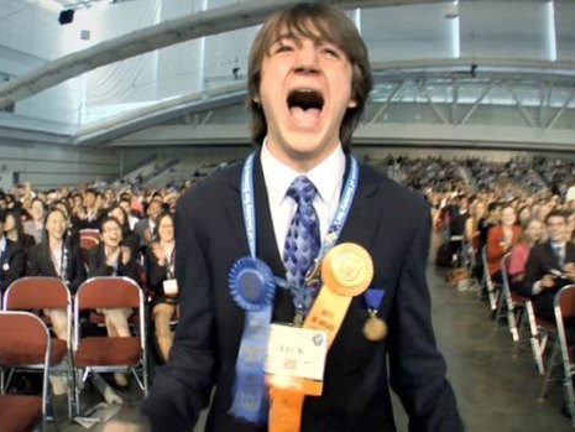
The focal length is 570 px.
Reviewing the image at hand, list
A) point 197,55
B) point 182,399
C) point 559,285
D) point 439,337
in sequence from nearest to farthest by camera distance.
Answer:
point 182,399
point 559,285
point 439,337
point 197,55

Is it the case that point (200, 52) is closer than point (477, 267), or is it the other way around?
point (477, 267)

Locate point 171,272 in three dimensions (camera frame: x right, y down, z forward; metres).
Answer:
(-1.13, 0.55, 5.54)

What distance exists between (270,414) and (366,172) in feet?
1.80

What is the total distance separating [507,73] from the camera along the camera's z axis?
92.5 feet

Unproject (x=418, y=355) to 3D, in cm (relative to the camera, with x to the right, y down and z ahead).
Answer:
(27, 28, 116)

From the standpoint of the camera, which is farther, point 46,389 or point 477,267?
point 477,267

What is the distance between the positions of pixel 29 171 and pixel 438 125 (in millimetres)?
22488

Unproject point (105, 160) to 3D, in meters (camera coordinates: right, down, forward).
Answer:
(-11.97, -3.66, 37.42)

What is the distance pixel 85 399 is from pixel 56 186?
96.4 ft

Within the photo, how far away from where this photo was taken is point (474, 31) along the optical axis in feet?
85.1

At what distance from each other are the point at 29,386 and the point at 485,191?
22.6 metres

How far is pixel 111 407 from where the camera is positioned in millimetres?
4475

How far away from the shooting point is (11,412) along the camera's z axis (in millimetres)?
2924

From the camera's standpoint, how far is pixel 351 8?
59.9 feet

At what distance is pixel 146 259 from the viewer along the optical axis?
18.5 ft

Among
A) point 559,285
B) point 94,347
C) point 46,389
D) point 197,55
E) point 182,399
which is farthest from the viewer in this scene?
point 197,55

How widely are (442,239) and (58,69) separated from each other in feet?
57.3

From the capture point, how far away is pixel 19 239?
5798 mm

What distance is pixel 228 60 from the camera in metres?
30.5

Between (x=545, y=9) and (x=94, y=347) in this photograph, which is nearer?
(x=94, y=347)

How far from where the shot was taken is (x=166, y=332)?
513 cm

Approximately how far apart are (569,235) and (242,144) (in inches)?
1238
